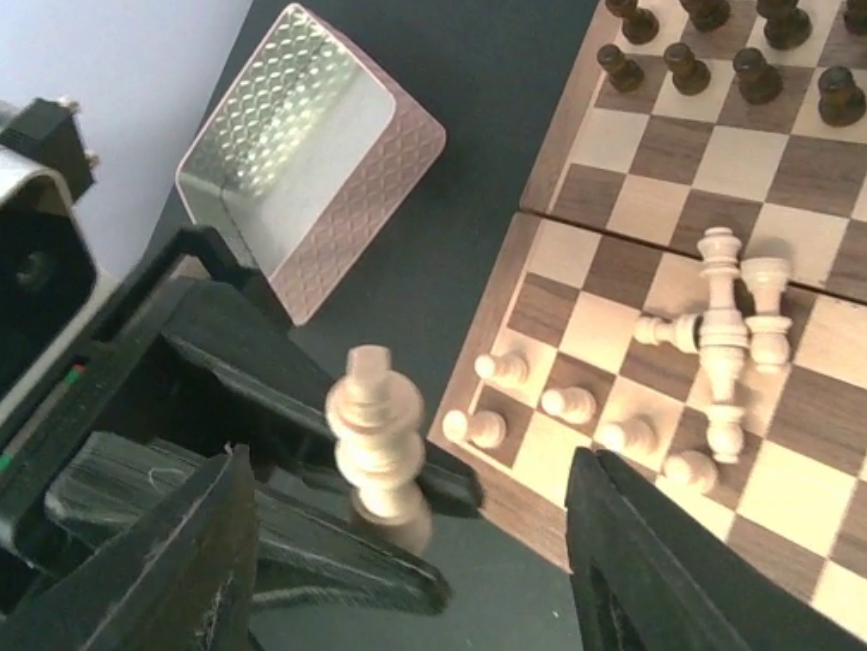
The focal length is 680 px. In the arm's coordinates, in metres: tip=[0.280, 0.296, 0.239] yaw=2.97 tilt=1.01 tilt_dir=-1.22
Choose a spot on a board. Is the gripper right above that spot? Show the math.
Board: at (833, 503)
Going straight down, the gripper lands at: (757, 503)
Gap right in the picture ≈ 0.023 m
Gap up in the picture ≈ 0.000 m
Picture right, in the arm's axes = (cos(yaw), sin(yaw)) = (cos(2.97), sin(2.97)) = (-0.985, 0.171)
Picture up, in the arm's axes = (-sin(yaw), cos(yaw)) = (-0.171, -0.985)
Move = gap right × picture right + gap up × picture up = 0.023 × (-0.985, 0.171) + 0.000 × (-0.171, -0.985) = (-0.023, 0.004) m
Target = tip + move = (0.280, 0.296) + (-0.023, 0.004) = (0.257, 0.300) m
Length of the move = √((-0.023)² + 0.004²) = 0.023 m
Lined up (within 0.02 m)? 0.023 ≥ 0.02, so no
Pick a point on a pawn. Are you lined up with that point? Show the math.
Pawn: at (637, 21)
Going straight down, the gripper lands at: (757, 503)
Gap right in the picture ≈ -0.012 m
Gap up in the picture ≈ 0.213 m
Picture right, in the arm's axes = (cos(yaw), sin(yaw)) = (cos(2.97), sin(2.97)) = (-0.985, 0.171)
Picture up, in the arm's axes = (-sin(yaw), cos(yaw)) = (-0.171, -0.985)
Move = gap right × picture right + gap up × picture up = -0.012 × (-0.985, 0.171) + 0.213 × (-0.171, -0.985) = (-0.025, -0.212) m
Target = tip + move = (0.280, 0.296) + (-0.025, -0.212) = (0.255, 0.084) m
Length of the move = √((-0.025)² + (-0.212)²) = 0.213 m
Lined up (within 0.02 m)? 0.213 ≥ 0.02, so no
